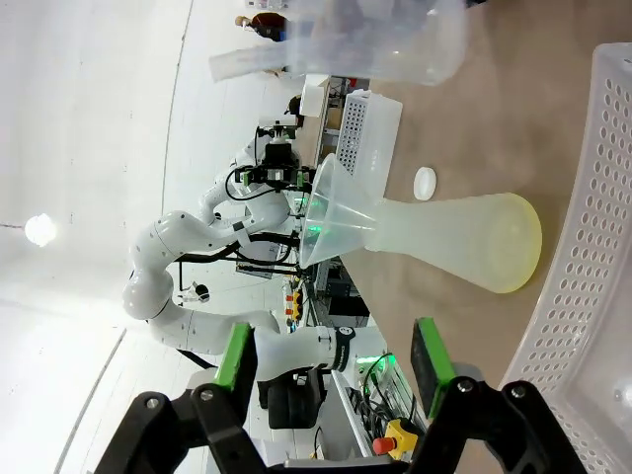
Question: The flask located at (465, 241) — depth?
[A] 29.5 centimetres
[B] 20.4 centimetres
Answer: [A]

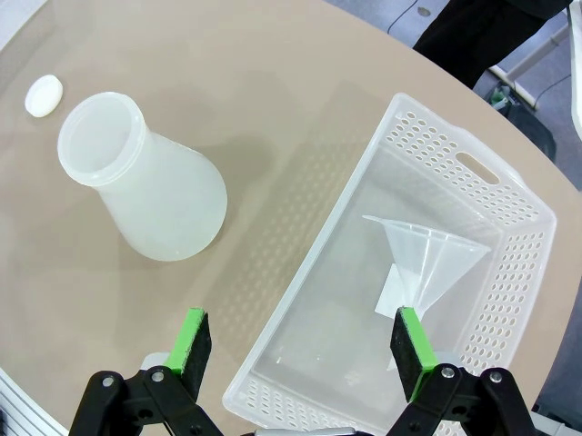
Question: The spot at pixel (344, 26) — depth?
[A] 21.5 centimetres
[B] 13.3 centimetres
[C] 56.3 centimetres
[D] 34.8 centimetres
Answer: [D]

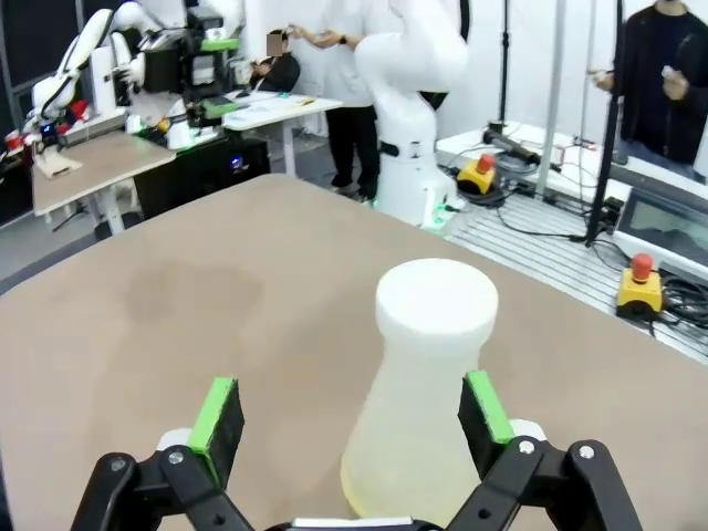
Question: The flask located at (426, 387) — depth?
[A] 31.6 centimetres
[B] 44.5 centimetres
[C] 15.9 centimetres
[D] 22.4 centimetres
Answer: [C]

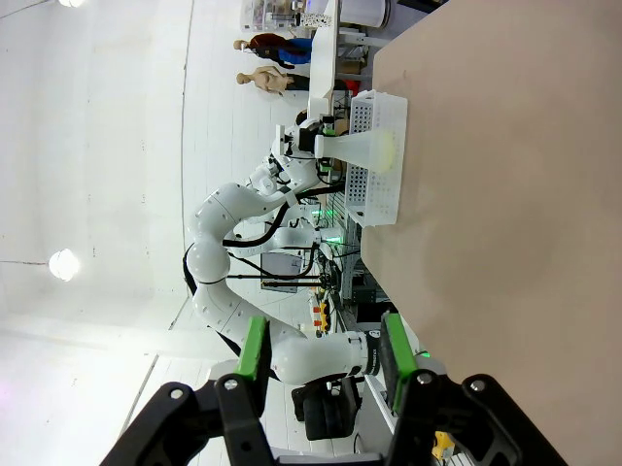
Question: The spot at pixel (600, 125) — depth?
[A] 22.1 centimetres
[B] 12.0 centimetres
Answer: [A]

